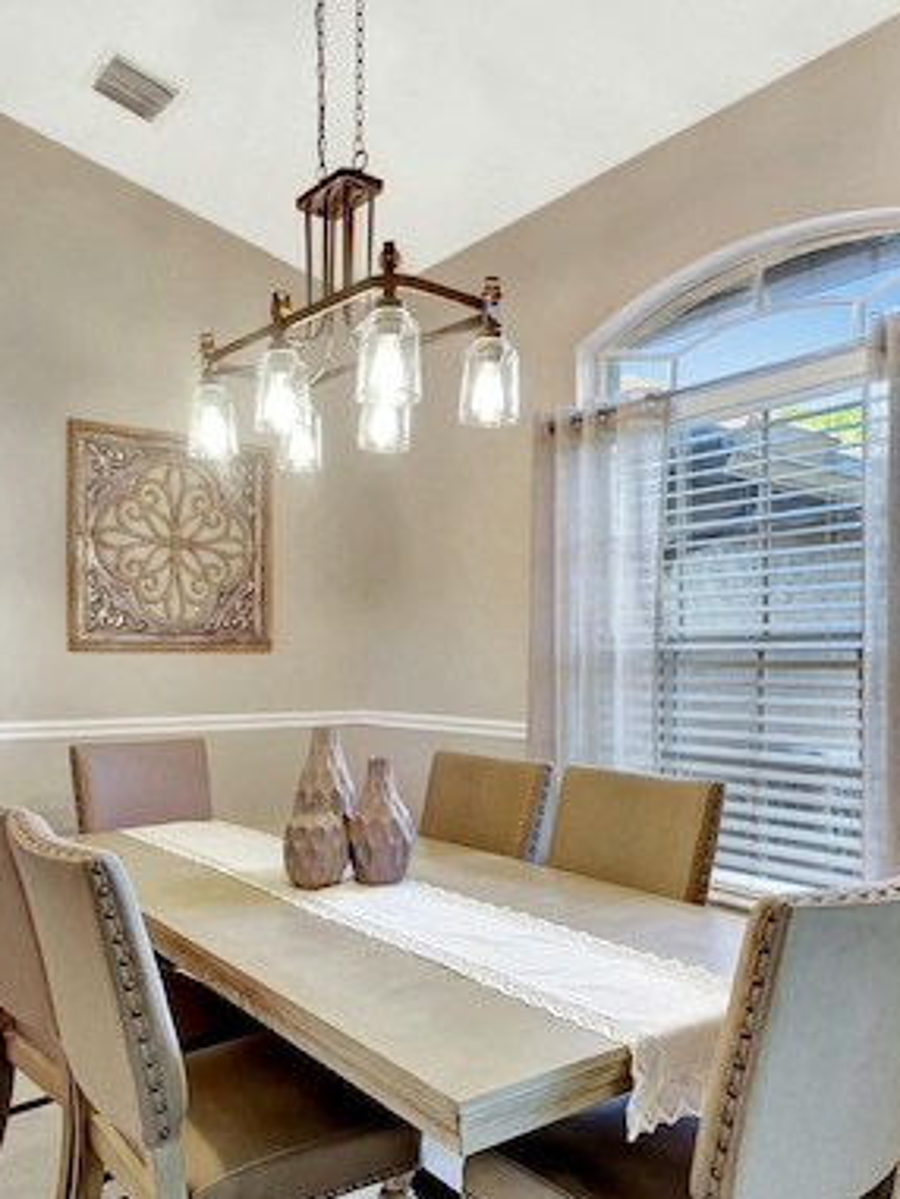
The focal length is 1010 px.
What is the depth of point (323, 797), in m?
2.20
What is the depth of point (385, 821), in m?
2.21
